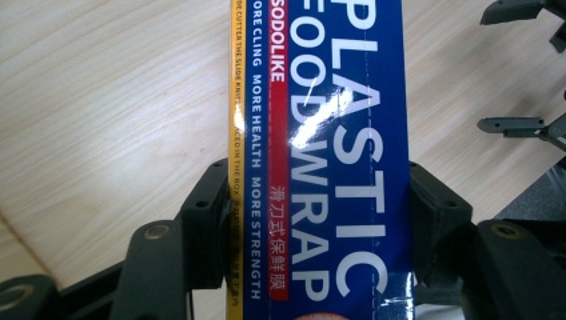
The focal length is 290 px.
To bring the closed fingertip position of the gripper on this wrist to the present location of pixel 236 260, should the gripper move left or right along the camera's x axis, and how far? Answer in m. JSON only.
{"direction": "left", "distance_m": 0.023}

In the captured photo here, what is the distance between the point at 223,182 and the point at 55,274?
228 millimetres

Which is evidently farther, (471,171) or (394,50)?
(471,171)

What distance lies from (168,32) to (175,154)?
0.325 ft

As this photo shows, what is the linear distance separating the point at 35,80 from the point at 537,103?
47.9 centimetres

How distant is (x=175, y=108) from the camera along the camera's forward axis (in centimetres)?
23.9

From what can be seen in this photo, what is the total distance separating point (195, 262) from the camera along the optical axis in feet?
0.24

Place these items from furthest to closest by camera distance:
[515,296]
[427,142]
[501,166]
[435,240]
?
[501,166] → [427,142] → [435,240] → [515,296]

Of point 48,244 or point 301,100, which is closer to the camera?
point 301,100

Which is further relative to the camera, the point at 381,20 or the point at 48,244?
the point at 48,244

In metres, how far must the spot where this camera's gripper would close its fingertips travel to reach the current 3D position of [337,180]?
0.03

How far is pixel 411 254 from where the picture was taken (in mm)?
84

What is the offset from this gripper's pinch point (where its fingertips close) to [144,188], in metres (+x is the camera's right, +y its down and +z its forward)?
(-0.123, 0.016, 0.123)

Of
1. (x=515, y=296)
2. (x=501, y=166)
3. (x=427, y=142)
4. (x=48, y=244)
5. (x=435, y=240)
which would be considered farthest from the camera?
(x=501, y=166)

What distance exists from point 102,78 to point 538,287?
0.27 meters

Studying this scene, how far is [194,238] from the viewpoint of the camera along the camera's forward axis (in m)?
0.07

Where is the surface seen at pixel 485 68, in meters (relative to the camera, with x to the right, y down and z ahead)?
(0.211, -0.096, 0.301)

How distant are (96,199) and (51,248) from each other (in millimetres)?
49

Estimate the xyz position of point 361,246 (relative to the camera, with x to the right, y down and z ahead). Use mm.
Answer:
(22, 25, 83)

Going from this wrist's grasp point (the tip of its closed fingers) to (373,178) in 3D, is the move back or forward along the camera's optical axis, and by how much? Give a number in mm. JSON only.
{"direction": "back", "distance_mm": 27}

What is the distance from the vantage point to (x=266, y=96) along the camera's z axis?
0.285 ft

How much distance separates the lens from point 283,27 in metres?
0.09

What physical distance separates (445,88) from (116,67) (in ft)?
0.99

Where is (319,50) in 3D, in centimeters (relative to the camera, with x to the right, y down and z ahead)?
(1.1, -3.4, 8.9)

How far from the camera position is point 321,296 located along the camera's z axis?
0.08 meters

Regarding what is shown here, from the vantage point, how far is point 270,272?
81 millimetres

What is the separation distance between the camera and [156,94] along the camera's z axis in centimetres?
23.5
